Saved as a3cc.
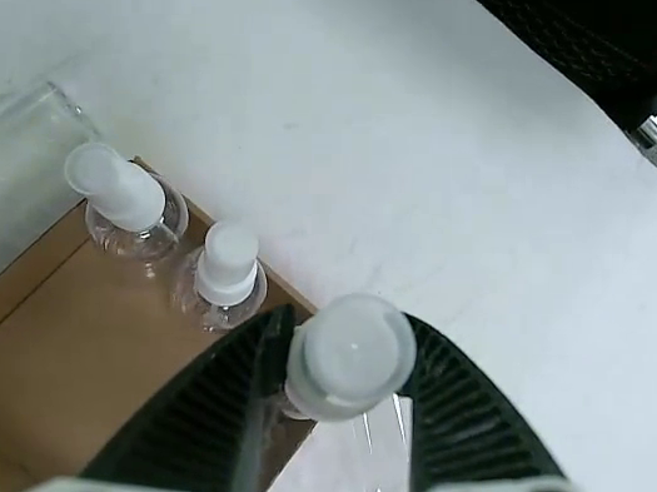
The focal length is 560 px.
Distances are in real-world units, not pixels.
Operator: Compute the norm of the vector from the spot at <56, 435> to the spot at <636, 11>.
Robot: 50.9 cm
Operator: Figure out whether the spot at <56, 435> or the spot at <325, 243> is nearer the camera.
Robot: The spot at <56, 435>
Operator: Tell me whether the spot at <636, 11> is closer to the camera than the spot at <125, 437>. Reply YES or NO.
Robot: NO
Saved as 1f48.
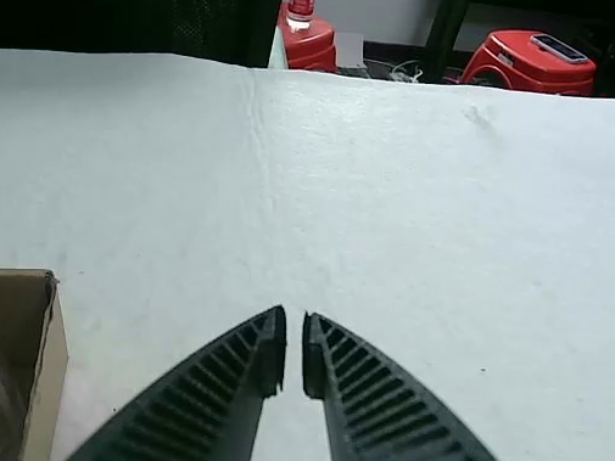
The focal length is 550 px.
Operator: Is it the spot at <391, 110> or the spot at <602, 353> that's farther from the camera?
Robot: The spot at <391, 110>
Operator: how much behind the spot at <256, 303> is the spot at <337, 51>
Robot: 166.6 cm
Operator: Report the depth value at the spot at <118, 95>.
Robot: 38.1 cm
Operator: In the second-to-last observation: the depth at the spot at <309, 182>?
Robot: 36.6 cm
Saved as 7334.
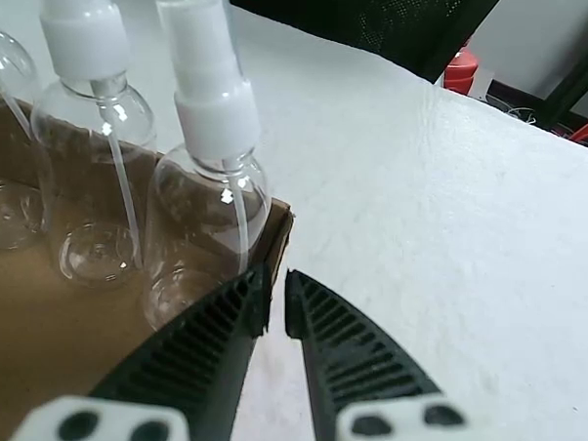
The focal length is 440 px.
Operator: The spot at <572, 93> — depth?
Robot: 163.9 cm
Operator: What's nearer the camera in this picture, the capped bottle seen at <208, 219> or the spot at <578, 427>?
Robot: The capped bottle seen at <208, 219>
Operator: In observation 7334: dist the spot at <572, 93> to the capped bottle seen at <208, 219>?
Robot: 190.1 cm
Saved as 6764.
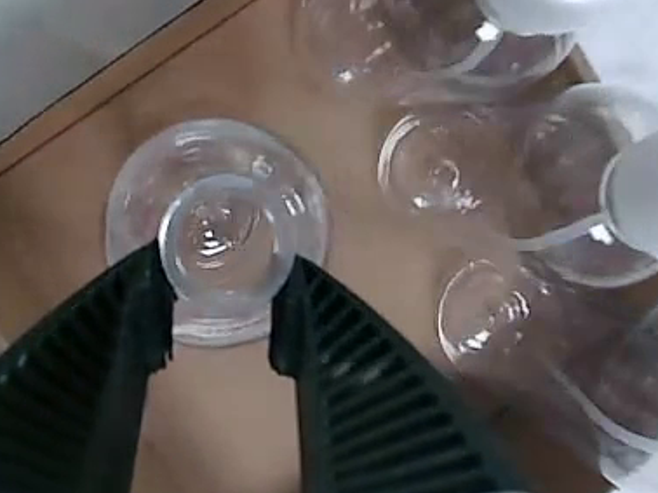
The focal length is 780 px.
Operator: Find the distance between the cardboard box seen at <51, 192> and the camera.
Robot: 22.5 cm
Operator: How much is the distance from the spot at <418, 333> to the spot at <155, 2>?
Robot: 13.1 cm
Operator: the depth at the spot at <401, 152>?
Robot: 24.7 cm
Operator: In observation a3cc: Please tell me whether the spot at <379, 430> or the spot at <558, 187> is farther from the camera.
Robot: The spot at <558, 187>
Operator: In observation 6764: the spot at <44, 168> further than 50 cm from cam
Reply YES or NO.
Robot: NO
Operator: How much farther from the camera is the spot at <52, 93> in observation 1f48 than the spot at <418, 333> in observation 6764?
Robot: 11.4 cm
